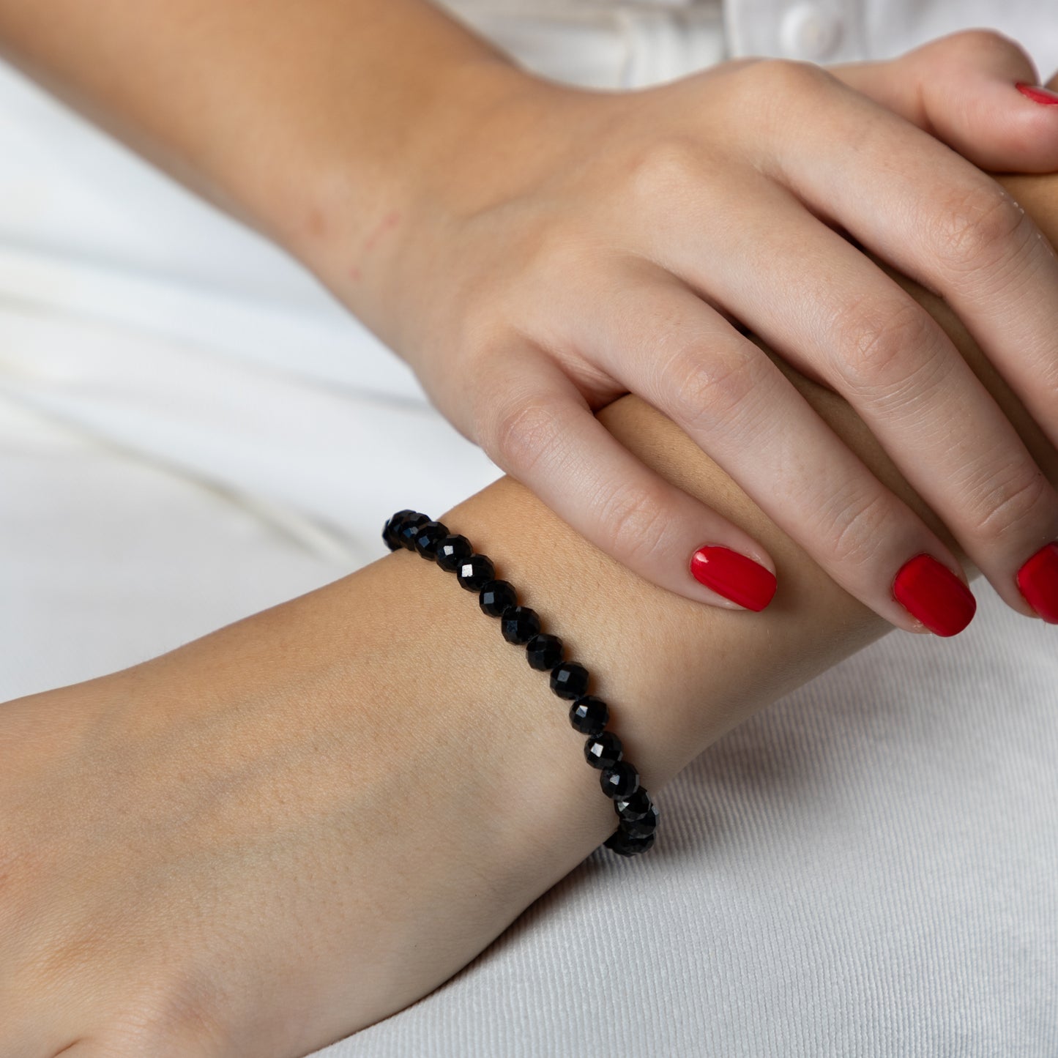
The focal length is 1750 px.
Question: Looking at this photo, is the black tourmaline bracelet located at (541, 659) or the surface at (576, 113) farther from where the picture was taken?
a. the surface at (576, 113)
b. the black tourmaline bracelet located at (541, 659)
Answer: a

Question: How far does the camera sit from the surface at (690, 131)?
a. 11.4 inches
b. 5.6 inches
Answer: a

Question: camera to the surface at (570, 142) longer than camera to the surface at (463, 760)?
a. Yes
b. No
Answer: a

